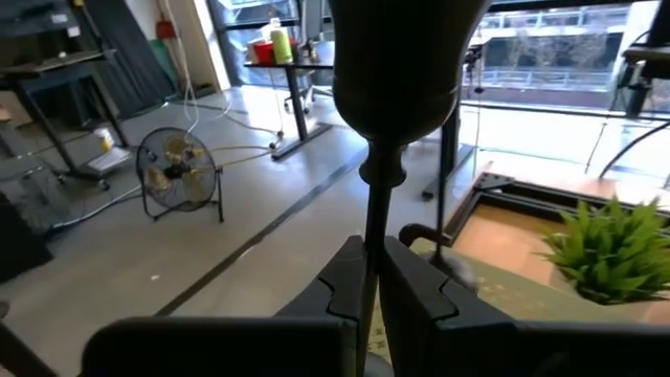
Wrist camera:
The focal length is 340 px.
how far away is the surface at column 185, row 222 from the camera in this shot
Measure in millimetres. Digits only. 2300
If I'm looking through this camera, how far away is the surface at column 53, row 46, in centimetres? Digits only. 301.5
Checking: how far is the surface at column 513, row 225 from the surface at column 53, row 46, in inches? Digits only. 157.4
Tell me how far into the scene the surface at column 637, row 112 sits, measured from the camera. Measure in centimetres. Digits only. 280.5
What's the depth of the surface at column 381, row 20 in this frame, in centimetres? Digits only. 6.8
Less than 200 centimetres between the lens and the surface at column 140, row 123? no
